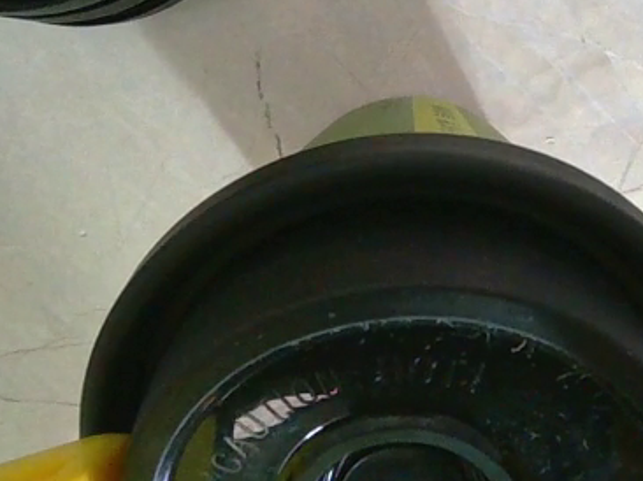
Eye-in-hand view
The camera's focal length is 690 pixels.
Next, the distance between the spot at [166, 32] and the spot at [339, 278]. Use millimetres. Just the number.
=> 131
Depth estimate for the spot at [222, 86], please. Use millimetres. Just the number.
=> 187
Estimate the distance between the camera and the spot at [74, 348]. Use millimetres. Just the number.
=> 220
